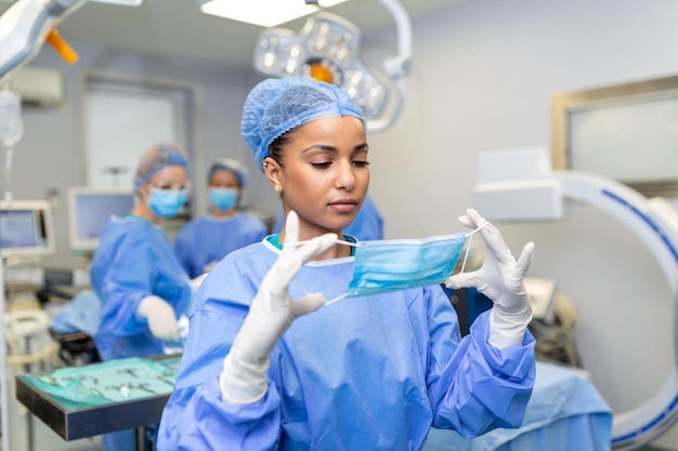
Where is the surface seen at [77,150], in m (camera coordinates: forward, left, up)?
(4.38, 1.82, 0.52)

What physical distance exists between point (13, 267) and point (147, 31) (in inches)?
55.5

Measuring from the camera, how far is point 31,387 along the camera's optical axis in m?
1.55

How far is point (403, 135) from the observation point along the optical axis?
3873 millimetres

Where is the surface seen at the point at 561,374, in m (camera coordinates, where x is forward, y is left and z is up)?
(1.88, -0.66, -0.45)

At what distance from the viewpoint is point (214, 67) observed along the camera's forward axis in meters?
3.62

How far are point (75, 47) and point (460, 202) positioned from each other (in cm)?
240

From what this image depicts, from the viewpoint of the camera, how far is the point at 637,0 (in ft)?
8.89

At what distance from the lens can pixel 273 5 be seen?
1.21 metres

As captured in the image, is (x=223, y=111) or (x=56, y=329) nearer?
(x=56, y=329)

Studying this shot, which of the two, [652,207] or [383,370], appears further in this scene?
[652,207]

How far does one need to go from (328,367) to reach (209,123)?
164 inches

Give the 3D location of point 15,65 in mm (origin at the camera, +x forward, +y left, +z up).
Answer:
(1336, 684, 339)

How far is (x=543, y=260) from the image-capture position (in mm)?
3277

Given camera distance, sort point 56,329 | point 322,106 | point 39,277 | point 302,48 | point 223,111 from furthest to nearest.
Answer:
point 223,111, point 39,277, point 56,329, point 302,48, point 322,106

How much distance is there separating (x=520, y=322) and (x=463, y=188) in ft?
8.83

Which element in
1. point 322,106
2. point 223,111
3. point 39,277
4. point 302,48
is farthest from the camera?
point 223,111

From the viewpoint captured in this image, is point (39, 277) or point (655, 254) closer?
point (655, 254)

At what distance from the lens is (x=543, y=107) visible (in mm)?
3268

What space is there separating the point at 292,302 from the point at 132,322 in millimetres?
1373

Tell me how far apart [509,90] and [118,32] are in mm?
2092

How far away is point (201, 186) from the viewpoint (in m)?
4.99

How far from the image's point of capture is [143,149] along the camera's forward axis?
475 cm
